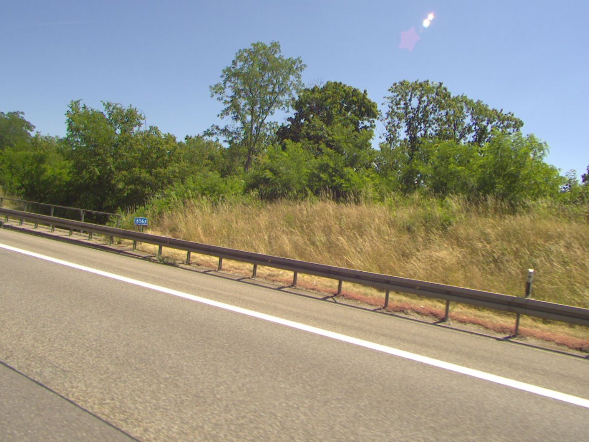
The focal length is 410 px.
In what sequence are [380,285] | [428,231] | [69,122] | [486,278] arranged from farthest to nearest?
1. [69,122]
2. [428,231]
3. [486,278]
4. [380,285]

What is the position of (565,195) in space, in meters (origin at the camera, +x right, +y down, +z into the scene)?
(12.88, -1.16, 19.46)

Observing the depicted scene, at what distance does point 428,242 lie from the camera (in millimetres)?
12685

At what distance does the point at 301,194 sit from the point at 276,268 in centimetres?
713

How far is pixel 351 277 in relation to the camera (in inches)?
387

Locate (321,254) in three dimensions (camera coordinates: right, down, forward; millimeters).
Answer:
(854, 1041, 13027)

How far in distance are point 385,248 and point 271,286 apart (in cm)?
369

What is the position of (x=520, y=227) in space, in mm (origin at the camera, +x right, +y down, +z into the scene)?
(6751, 193, 12187)

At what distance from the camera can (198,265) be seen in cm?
1289

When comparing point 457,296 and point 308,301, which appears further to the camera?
point 308,301

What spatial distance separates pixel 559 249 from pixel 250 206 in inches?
457

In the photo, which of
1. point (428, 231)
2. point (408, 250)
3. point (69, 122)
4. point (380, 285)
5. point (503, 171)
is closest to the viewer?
point (380, 285)

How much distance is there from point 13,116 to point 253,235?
56.5 metres

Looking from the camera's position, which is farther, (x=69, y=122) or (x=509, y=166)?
(x=69, y=122)

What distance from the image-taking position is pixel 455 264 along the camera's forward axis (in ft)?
35.6

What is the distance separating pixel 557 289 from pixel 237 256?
808 centimetres

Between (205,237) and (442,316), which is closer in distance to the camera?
(442,316)

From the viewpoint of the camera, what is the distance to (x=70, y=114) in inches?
1487

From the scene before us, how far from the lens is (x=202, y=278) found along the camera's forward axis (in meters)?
10.9

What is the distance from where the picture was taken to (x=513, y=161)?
49.4 feet

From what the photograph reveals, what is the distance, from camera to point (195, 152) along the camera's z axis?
105ft

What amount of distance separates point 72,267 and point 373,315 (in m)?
7.17

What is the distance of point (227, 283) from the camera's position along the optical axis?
1066 centimetres
